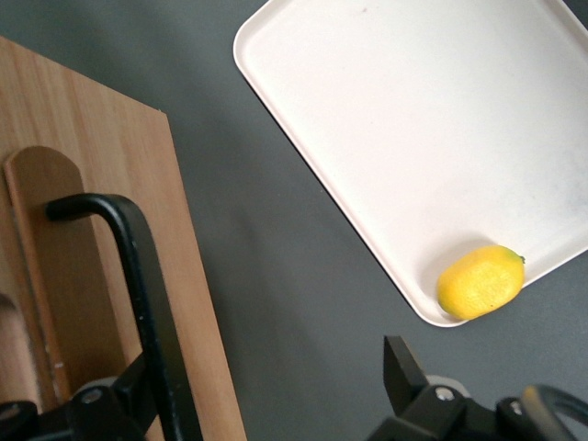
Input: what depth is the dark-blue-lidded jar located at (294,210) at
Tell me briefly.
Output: I'd need a view that shows the dark-blue-lidded jar, and this one doesn't.
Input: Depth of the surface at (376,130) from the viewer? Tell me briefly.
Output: Relative to the camera, the surface at (376,130) sits at a depth of 36.2 cm.
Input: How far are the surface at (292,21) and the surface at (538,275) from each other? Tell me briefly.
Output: The distance from the surface at (292,21) to the surface at (538,275) is 35.4 cm.
